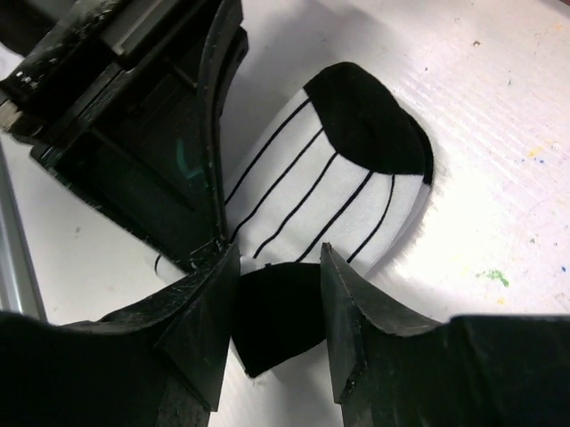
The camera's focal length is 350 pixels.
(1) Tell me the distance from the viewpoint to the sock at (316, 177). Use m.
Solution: 0.166 metres
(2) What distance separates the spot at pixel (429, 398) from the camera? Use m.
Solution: 0.040 metres
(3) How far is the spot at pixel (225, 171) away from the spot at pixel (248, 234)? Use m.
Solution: 0.042 metres
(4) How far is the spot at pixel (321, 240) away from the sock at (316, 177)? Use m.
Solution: 0.031 metres
